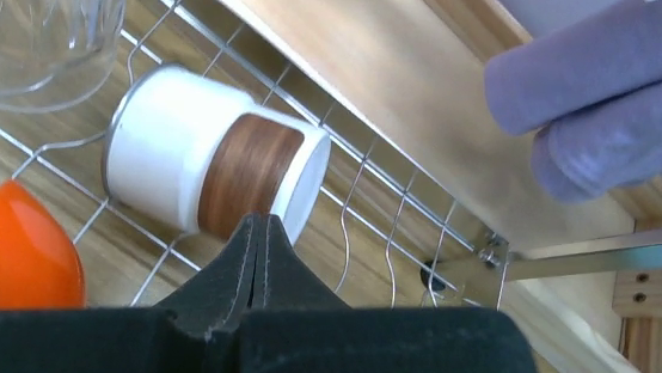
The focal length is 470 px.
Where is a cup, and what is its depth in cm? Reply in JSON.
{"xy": [198, 157], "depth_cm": 19.6}
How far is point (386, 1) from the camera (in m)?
0.434
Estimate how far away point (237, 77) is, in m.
0.330
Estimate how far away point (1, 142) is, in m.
0.254
